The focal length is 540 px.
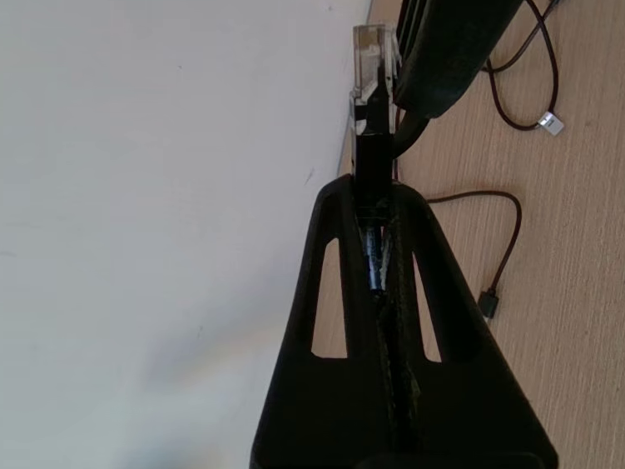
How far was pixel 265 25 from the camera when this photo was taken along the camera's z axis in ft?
1.59

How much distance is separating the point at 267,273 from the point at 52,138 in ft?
0.70

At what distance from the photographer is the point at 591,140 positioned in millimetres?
382

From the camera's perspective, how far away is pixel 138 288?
428mm

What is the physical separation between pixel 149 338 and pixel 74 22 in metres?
0.24

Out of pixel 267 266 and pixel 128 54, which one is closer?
pixel 128 54

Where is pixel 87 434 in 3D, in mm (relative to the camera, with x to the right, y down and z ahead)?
(-169, 149, 411)

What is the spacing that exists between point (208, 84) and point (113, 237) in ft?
0.49

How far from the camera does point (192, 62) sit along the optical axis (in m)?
0.44

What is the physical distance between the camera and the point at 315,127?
0.53 metres

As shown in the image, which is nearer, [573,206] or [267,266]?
[573,206]

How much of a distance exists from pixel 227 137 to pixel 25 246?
0.18 m

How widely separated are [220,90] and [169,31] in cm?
6.2

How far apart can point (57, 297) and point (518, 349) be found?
1.099ft

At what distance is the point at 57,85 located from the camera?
0.38m

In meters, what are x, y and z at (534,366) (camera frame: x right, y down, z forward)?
(0.156, 0.093, 0.382)

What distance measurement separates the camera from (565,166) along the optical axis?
393 millimetres

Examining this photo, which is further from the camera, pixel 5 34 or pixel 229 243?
pixel 229 243

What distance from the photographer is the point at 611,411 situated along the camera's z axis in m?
0.34

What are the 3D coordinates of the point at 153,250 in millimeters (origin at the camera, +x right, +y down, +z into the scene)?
(-127, 12, 434)

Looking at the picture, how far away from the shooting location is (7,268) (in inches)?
14.58
